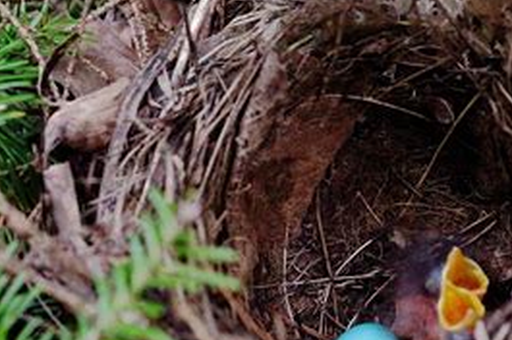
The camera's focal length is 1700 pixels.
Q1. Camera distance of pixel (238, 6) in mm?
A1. ~535 millimeters

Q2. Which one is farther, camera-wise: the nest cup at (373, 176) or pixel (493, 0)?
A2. The nest cup at (373, 176)

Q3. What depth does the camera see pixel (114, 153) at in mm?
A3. ~488 millimeters

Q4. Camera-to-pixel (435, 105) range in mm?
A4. ~553 millimeters

